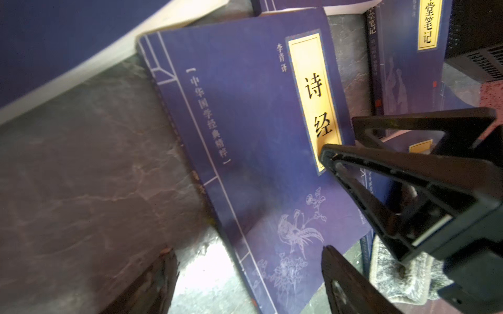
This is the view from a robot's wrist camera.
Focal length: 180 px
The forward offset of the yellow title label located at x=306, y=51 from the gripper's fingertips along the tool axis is 8.2 cm.
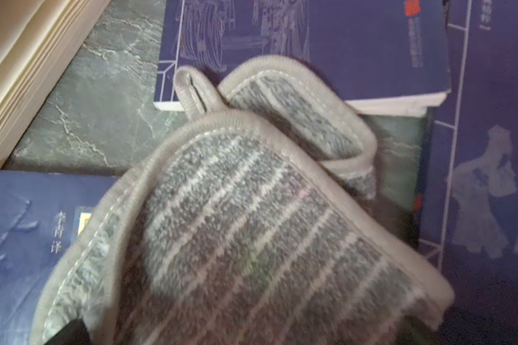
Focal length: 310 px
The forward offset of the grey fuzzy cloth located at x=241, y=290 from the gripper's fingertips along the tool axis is 1.7 cm.
